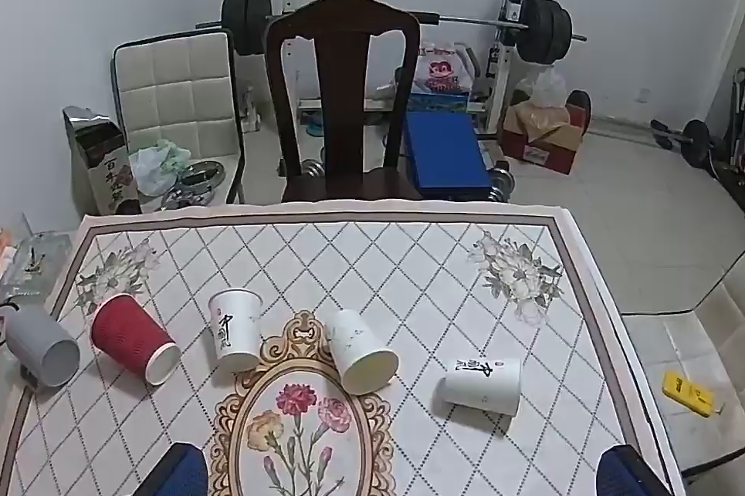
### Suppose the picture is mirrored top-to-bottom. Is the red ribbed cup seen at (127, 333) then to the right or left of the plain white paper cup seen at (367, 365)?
left

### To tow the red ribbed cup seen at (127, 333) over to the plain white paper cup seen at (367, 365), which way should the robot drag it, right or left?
right

